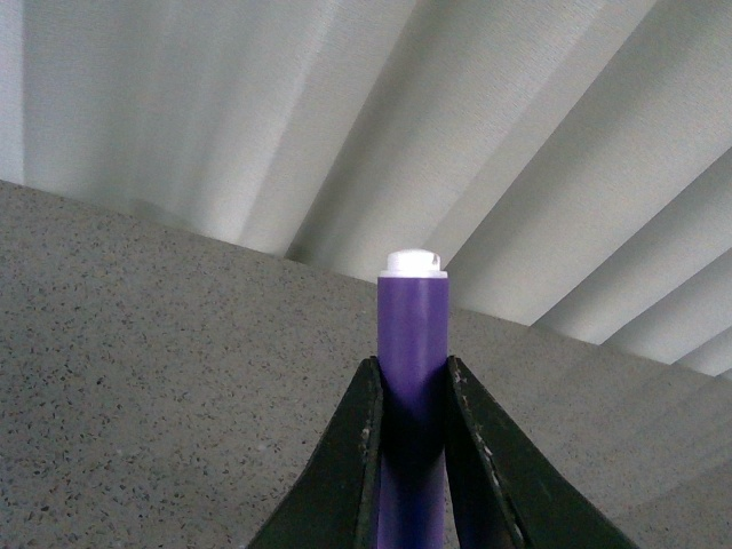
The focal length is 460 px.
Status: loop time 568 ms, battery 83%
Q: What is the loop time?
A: The loop time is 568 ms.
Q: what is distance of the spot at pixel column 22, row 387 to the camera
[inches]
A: 8.9 inches
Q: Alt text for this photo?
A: A black gripper holds a purple pen with a white end above a speckled grey surface, with a pale ridged backdrop behind.
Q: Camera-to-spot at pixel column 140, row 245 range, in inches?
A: 13.2 inches
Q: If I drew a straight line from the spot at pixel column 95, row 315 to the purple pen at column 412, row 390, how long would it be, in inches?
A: 10.0 inches
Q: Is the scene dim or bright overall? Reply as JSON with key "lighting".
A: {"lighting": "dim"}
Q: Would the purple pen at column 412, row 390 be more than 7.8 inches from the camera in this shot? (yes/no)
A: No
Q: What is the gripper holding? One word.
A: Pen
